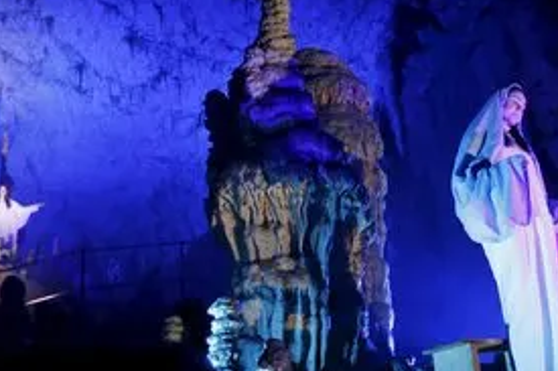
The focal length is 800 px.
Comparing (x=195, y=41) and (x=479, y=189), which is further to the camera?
(x=195, y=41)

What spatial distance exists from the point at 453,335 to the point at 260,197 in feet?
41.4

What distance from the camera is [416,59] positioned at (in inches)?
841

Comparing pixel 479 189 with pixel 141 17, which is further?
pixel 141 17

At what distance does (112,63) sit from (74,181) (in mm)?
3711

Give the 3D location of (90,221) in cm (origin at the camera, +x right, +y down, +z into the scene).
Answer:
(-488, 94, 2251)

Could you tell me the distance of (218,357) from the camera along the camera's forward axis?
10905 mm

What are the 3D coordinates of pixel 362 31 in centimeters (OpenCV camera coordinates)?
(211, -393, 2027)

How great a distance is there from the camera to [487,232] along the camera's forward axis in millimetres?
7272

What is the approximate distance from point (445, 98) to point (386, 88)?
64.2 inches

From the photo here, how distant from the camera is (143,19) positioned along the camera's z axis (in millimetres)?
18932

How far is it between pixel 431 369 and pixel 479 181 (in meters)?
4.98

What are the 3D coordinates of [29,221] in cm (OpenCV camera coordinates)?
(-616, 89, 2169)

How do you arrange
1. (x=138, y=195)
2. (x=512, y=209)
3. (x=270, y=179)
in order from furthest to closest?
(x=138, y=195)
(x=270, y=179)
(x=512, y=209)

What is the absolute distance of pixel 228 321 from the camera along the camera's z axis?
11.1 m

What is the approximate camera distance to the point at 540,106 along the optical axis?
757 inches

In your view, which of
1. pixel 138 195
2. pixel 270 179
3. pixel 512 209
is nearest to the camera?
pixel 512 209

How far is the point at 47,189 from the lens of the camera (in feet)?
70.9

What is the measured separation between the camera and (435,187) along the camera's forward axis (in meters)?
21.8

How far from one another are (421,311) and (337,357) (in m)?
11.1

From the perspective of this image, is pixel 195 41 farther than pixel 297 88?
Yes

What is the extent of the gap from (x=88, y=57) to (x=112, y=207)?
4718 mm

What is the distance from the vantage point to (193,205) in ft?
73.9
